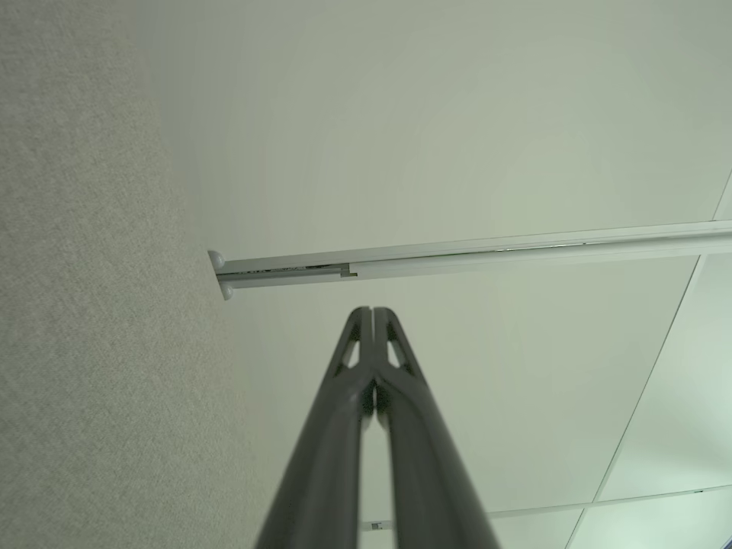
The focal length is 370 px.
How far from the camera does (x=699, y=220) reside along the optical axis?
763 mm

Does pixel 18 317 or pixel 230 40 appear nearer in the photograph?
pixel 18 317

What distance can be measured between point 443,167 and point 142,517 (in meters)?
0.653

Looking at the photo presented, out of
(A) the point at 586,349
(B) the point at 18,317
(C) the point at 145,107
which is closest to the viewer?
(B) the point at 18,317

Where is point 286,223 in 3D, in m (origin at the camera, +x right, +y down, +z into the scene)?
(-0.155, -0.099, 0.744)

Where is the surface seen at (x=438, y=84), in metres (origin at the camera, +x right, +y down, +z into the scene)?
(0.121, -0.320, 0.635)

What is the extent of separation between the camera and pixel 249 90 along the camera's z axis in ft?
2.081

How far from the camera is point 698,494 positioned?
51.28 inches

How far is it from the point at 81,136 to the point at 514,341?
89.0cm

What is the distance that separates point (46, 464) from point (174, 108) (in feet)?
2.054

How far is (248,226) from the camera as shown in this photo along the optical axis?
0.746 m

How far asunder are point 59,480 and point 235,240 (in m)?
0.620

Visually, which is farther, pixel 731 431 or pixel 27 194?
pixel 731 431

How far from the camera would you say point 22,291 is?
169mm

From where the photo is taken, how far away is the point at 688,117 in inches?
26.10

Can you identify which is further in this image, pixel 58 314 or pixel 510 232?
pixel 510 232

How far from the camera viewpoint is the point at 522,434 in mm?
1058

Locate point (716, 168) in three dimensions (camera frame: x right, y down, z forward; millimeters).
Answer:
(702, -215, 708)

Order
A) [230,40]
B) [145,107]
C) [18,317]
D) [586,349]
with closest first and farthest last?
[18,317]
[145,107]
[230,40]
[586,349]

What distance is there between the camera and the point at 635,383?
0.980 m

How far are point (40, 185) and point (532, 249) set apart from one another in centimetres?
78.9

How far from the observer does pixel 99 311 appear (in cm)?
21.7

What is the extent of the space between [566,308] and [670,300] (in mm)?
267
